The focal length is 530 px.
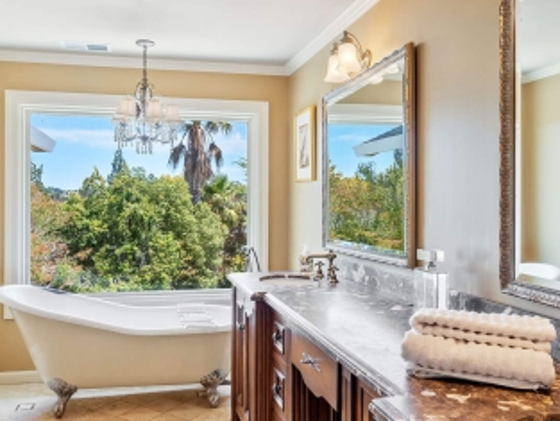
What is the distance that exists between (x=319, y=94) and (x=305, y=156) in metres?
0.47

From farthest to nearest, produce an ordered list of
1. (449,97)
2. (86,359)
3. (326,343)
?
(86,359) > (449,97) > (326,343)

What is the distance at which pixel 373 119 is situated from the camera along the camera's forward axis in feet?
9.32

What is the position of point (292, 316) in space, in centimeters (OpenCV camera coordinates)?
(5, 42, 211)

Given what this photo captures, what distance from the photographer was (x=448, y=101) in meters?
2.17

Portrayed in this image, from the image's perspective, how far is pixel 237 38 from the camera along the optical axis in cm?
366

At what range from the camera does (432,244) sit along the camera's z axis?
2298 mm

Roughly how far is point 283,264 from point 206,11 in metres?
2.17

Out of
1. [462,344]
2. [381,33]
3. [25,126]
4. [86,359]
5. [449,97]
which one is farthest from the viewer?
[25,126]

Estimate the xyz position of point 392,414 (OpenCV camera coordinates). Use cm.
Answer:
(23, 43, 113)

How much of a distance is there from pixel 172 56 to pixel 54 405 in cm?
266

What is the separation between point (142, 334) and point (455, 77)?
7.68 feet

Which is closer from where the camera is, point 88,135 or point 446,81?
point 446,81

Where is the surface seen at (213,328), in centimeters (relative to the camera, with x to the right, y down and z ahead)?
(-43, 75, 341)

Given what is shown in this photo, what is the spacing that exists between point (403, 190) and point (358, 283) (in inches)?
27.4

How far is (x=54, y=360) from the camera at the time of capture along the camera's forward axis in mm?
3280

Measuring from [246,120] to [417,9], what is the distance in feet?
7.46

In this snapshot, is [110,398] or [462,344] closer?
[462,344]

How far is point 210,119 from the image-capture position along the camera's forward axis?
440 cm

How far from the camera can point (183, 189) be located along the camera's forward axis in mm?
4456

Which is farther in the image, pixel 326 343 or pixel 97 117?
pixel 97 117

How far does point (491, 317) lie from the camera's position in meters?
1.35

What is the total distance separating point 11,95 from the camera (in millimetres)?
3940
